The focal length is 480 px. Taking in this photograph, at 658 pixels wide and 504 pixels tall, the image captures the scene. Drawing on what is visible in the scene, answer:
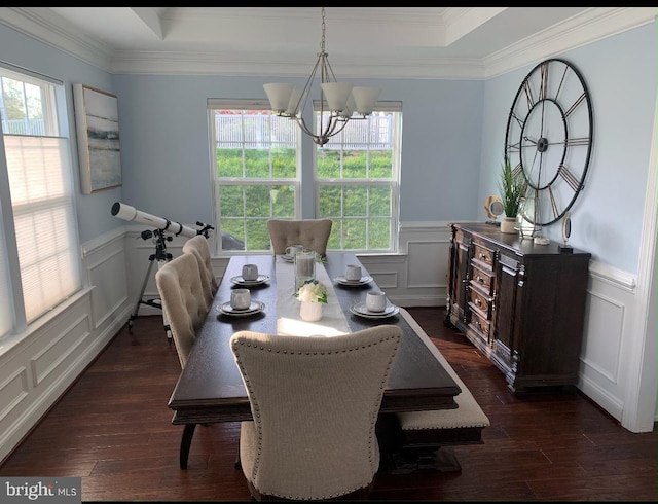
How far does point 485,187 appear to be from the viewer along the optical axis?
461 centimetres

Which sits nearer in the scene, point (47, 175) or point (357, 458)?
point (357, 458)

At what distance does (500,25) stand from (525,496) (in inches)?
114

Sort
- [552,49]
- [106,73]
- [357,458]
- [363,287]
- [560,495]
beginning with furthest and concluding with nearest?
[106,73]
[552,49]
[363,287]
[560,495]
[357,458]

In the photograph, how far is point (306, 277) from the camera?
2.64m

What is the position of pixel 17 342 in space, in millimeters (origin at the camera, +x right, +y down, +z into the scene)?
(-1655, 479, 2541)

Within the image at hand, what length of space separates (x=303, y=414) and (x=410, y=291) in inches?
139

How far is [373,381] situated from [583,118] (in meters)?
2.53

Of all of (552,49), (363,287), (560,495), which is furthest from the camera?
(552,49)

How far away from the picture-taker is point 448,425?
6.31ft

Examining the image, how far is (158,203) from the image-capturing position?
447cm

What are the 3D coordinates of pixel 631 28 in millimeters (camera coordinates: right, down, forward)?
(1693, -1251, 2670)

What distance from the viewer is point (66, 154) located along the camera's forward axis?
10.8ft

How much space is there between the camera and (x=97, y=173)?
369 cm

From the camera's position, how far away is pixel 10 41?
2.59m

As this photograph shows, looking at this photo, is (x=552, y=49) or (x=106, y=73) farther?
(x=106, y=73)

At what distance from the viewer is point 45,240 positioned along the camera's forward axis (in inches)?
119

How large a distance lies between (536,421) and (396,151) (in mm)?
2797

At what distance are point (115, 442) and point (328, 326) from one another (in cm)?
139

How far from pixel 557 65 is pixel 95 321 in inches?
153

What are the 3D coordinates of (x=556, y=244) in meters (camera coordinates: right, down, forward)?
(1.56, -0.05, 3.27)

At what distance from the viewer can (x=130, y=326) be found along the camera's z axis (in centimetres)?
415

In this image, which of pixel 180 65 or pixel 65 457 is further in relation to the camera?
pixel 180 65
